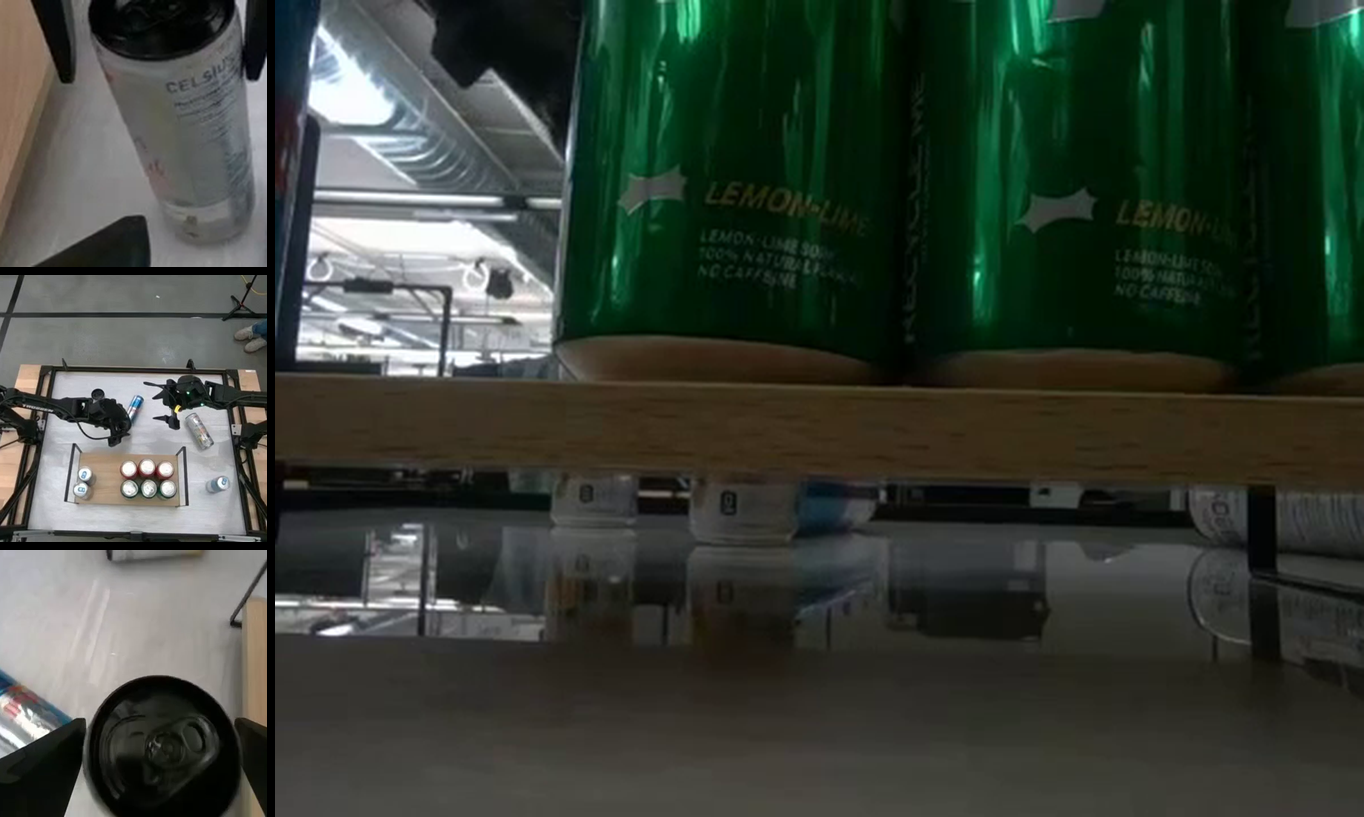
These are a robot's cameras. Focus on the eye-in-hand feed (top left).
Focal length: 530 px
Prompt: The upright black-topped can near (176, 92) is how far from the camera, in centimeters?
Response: Depth: 19.8 cm.

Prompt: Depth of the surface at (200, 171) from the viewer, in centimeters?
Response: About 24.1 cm from the camera.

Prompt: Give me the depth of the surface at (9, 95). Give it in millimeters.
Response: 329 mm, roughly.

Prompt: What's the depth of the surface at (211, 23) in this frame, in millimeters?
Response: Close to 188 mm.

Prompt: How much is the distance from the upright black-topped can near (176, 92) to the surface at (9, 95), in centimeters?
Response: Approximately 15.4 cm.

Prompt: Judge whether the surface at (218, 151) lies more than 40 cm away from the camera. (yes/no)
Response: No

